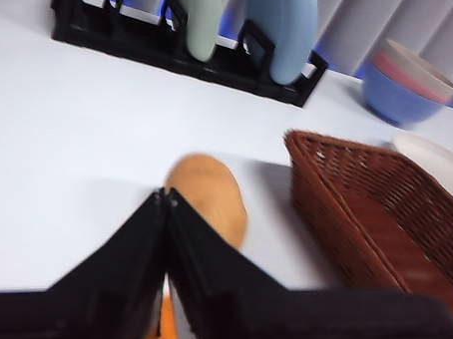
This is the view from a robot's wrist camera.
The move that takes the tool tip to the basket @ x=378, y=216, in its own frame, is 22.9 cm right, 20.4 cm down and 30.3 cm forward.
Relative to the gripper, the potato @ x=213, y=197 is on the right.
The distance from the camera to the potato @ x=213, y=197 is 31.0 cm.
